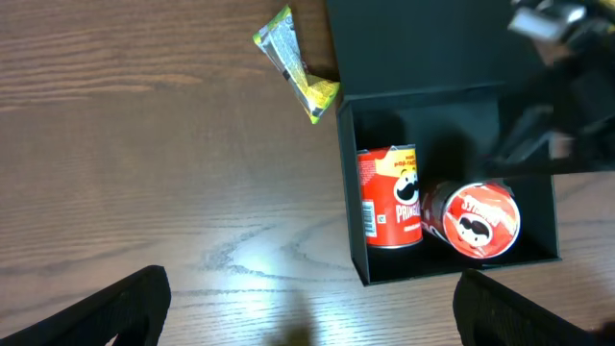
Which of the two, the red can near x=387, y=163 or the box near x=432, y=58, is closer to the fingers of the gripper? Reply in plain English. Answer: The jaws are nearer to one of the red can near x=387, y=163 and the box, namely the red can.
